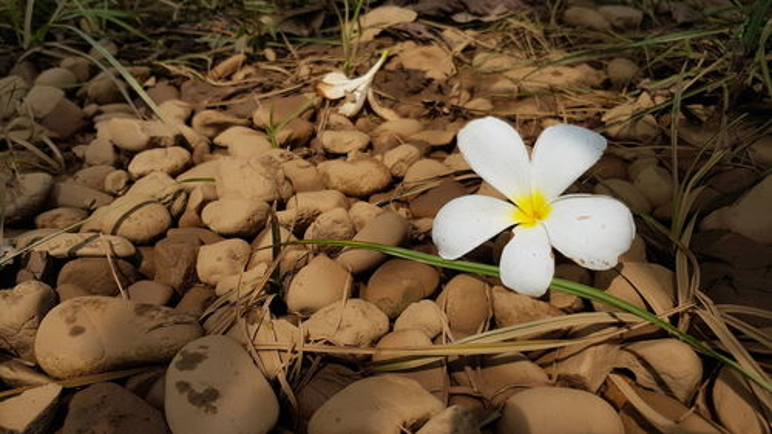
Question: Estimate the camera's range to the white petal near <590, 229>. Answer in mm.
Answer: Roughly 289 millimetres from the viewpoint.

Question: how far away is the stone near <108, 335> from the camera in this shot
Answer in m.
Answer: The stone near <108, 335> sits about 0.311 metres away.

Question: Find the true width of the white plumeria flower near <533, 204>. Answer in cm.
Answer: I'd estimate 7.4 centimetres.

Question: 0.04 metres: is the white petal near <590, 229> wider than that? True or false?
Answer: False

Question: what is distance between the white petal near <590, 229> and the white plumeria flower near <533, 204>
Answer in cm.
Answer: It comes to 3.3 centimetres.

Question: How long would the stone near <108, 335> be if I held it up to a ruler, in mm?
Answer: Roughly 63 millimetres.

